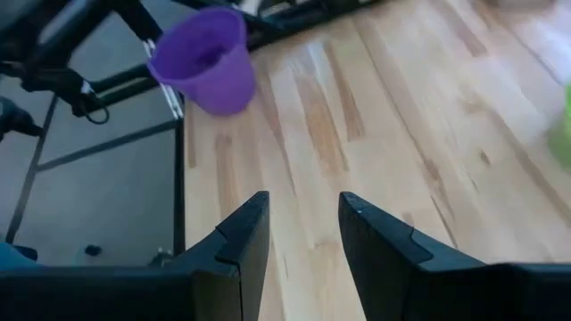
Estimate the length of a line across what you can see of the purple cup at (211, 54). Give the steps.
Actual size ≈ 16.7 cm
Edge pixels: (171, 30), (255, 82)
Apparent size = √((255 - 171)² + (82 - 30)²) = 99 px
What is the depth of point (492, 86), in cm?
42.5
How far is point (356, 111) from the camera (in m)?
0.471
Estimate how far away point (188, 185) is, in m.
0.498
